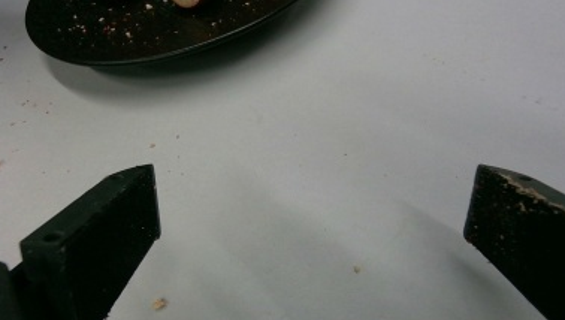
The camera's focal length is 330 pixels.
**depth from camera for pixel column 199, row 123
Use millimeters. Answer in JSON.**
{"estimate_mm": 155}

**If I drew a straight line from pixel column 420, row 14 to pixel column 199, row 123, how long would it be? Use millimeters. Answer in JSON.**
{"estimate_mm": 132}

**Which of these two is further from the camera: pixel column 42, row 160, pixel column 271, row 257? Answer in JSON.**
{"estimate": "pixel column 42, row 160"}

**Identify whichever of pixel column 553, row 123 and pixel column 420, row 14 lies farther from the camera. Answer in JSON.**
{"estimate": "pixel column 420, row 14"}

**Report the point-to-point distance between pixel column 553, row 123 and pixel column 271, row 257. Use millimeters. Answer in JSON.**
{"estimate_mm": 120}

